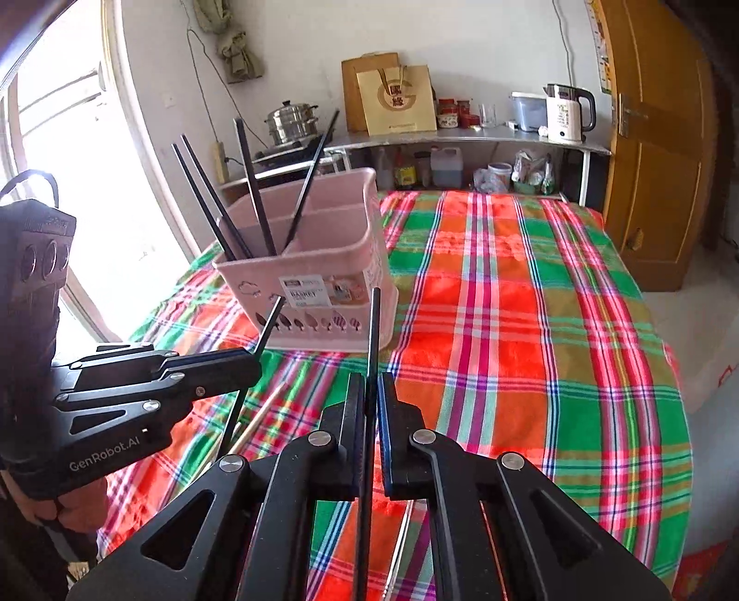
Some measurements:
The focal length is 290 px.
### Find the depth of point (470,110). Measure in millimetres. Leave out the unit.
1090

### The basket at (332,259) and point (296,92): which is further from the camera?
point (296,92)

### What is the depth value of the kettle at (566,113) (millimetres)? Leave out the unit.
639

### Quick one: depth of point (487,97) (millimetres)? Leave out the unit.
1015

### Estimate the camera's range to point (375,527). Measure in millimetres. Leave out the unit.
150

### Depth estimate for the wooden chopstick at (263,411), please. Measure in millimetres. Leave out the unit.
233

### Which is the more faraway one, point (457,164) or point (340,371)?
point (457,164)

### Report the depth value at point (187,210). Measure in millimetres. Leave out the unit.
1149

